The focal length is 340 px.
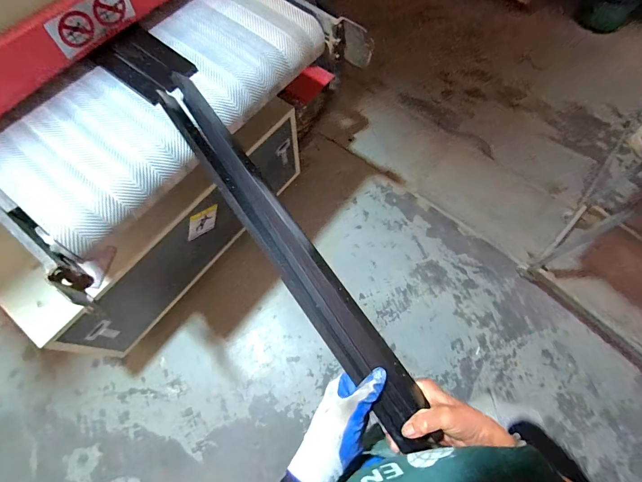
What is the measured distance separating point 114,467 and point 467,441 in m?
1.464

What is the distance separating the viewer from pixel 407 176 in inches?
72.30

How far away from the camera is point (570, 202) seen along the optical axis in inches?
68.71

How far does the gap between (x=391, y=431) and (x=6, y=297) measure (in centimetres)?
108.4

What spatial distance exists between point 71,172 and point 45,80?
238mm

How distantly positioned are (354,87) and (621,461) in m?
1.988

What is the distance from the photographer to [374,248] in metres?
1.629

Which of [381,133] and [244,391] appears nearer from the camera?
[244,391]

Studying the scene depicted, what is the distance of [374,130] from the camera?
1888 mm

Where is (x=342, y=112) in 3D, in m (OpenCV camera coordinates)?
(0.113, -0.684, 1.815)

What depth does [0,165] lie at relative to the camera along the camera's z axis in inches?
26.49

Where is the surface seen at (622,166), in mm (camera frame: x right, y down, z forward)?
(1657, -411, 1879)

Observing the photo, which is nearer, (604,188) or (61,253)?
(61,253)

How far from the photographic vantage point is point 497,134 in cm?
191.2

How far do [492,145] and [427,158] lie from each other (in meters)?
0.378

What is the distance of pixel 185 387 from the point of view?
1398mm

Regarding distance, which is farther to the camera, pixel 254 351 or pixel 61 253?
pixel 254 351

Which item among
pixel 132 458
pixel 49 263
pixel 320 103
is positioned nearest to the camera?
pixel 49 263

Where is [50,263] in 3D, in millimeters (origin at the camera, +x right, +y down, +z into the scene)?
(-485, 40, 613)

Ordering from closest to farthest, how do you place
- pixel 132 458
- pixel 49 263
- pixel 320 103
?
pixel 49 263
pixel 132 458
pixel 320 103

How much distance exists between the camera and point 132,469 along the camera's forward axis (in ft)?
4.337

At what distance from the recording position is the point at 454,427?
0.431 meters

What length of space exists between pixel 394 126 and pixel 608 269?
130.7 centimetres
